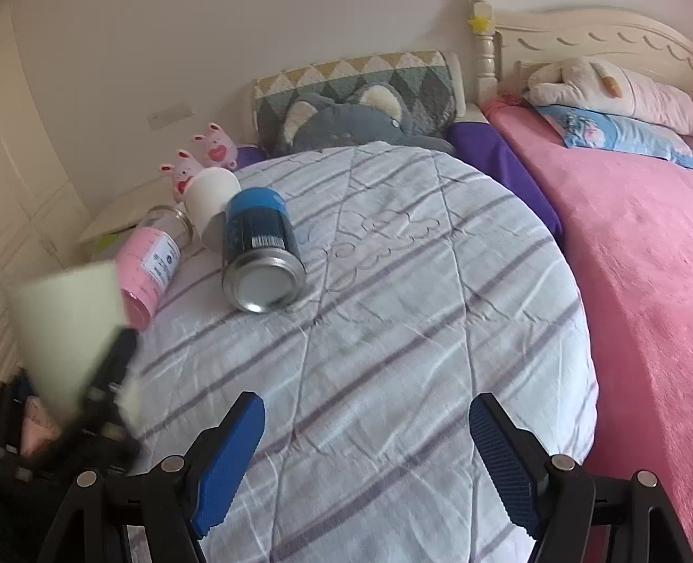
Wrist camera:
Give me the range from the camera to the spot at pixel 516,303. approximately 8.4in
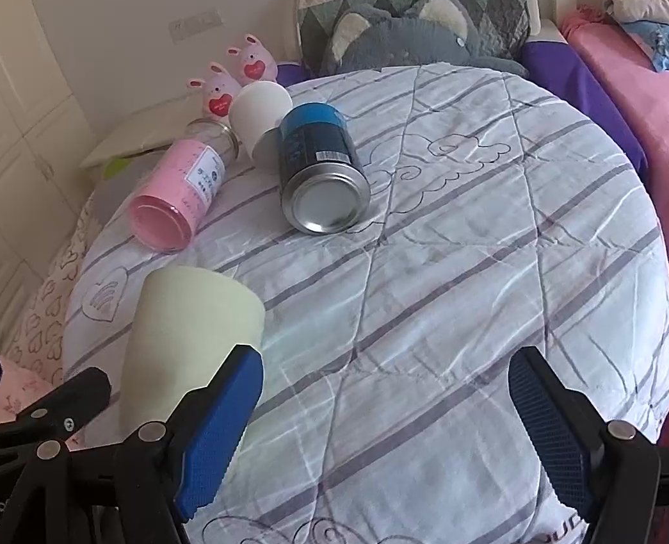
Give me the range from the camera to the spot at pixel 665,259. approximately 8.0in
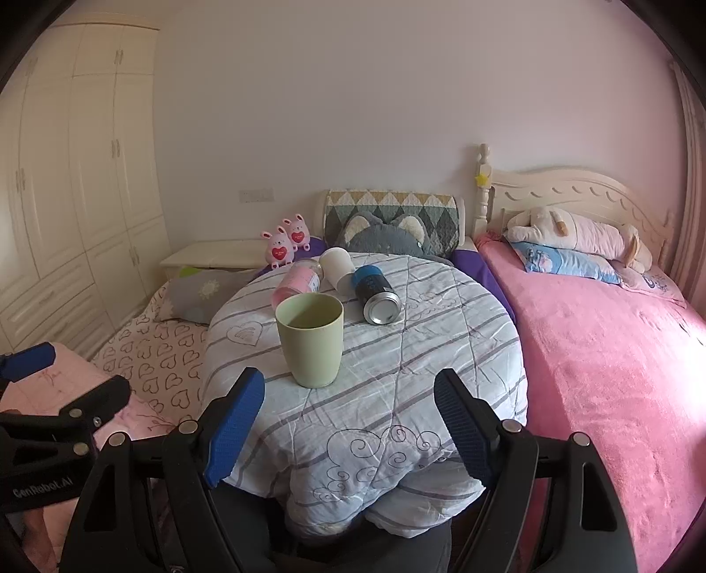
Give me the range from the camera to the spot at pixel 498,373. approximately 13.1in
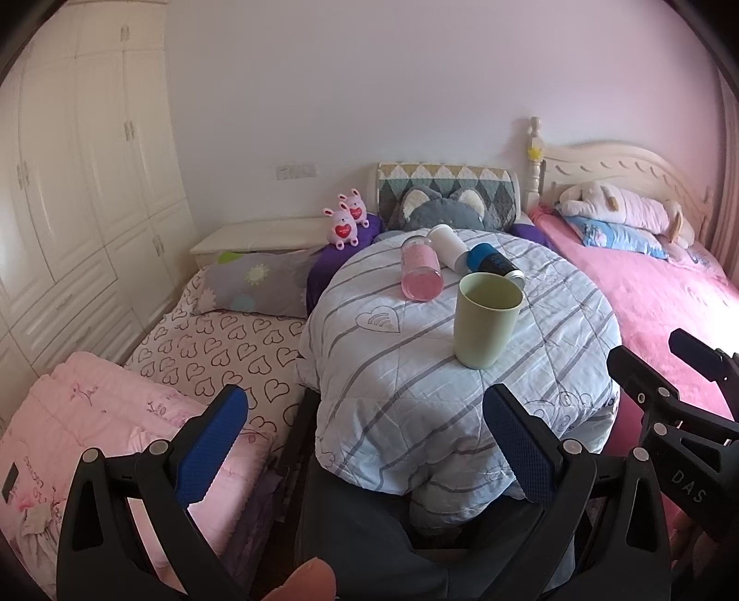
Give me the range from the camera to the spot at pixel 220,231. approximately 67.4in
